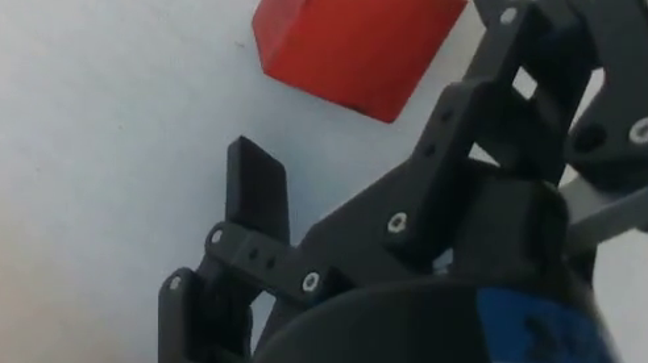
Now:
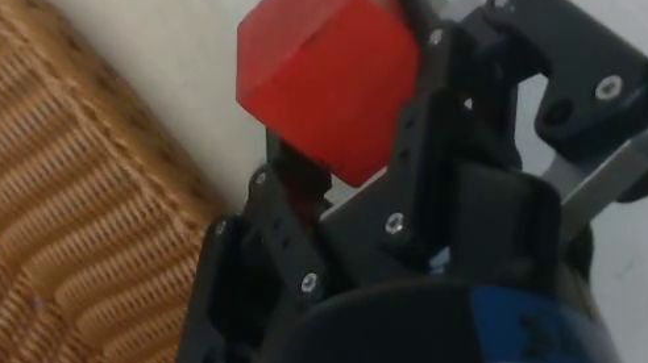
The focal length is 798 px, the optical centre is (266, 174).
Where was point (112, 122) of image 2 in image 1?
out of view
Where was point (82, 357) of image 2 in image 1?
out of view
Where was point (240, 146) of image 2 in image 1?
out of view
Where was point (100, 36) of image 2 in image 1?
out of view
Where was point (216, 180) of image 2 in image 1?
out of view
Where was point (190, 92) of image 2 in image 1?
out of view
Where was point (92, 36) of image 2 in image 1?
out of view
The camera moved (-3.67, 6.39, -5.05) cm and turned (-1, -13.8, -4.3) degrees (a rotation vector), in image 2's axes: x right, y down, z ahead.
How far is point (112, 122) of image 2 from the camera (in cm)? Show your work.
In image 1: out of view, so can't triangulate
Estimated depth ≈ 36.0 cm
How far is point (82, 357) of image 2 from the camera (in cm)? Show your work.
In image 1: out of view, so can't triangulate
Estimated depth ≈ 50.8 cm
